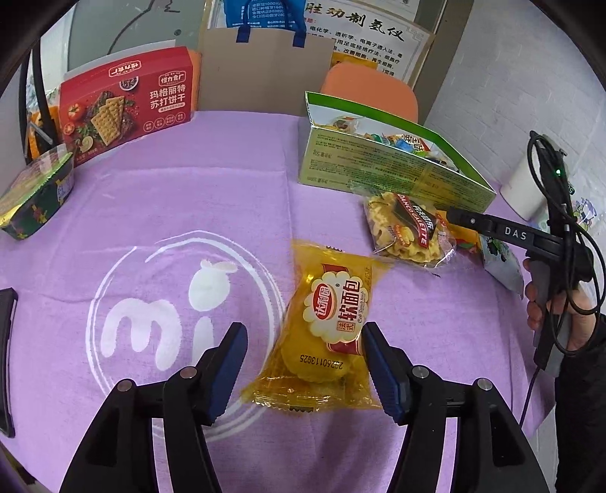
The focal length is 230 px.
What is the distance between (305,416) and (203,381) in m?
0.071

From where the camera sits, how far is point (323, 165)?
0.224m

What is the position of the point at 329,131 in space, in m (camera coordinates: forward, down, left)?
(0.192, -0.126, -0.024)

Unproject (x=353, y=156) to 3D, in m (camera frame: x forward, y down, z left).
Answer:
(0.214, -0.111, -0.049)

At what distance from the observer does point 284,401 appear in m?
0.113

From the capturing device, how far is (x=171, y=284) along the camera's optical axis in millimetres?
143

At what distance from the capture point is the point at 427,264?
0.191 m

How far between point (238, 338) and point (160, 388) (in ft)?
0.140

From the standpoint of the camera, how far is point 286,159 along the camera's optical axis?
270mm

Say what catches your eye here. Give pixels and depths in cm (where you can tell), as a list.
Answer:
- yellow bread pack [325,333]: 11.1 cm
- red cracker box [124,106]
- dark tin [33,197]
- purple bench [189,189]: 20.3 cm

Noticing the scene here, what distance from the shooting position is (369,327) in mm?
105

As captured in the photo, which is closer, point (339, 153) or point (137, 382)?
point (137, 382)

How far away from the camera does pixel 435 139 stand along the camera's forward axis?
36.6 centimetres

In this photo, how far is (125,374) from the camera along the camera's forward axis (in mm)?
98

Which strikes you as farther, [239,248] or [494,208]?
[494,208]

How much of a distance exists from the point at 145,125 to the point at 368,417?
17.82 inches

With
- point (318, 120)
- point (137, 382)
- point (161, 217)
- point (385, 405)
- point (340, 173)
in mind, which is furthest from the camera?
point (318, 120)

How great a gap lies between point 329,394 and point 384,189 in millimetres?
219
